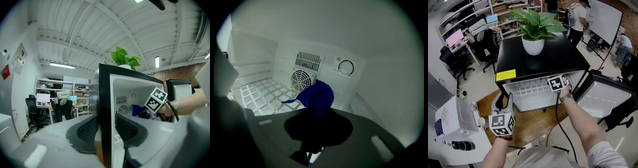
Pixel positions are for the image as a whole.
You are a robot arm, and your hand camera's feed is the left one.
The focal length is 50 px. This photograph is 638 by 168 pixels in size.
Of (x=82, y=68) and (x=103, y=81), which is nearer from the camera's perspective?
(x=103, y=81)

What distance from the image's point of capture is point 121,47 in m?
1.871

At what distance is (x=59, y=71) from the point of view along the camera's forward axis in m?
3.033

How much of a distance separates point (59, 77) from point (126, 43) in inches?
185.98

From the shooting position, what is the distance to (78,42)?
1.579 m

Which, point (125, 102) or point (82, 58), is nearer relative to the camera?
point (125, 102)

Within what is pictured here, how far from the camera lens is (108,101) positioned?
9.7 cm

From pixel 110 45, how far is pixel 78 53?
55.79 inches

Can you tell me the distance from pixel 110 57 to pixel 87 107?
310.2 centimetres

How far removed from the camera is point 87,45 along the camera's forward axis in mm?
1746

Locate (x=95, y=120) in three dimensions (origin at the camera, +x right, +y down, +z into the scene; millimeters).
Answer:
(-18, 66, 85)

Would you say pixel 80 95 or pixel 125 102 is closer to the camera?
pixel 125 102

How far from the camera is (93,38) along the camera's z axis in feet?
4.868

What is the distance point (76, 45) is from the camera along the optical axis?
165.1 cm

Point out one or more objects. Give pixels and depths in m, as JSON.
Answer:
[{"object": "cloth", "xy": [137, 110], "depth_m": 0.295}]

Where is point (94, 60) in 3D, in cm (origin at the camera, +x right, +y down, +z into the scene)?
(-54.1, -124.7, 273.8)

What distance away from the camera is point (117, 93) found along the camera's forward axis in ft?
1.141

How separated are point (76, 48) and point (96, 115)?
7.628 feet
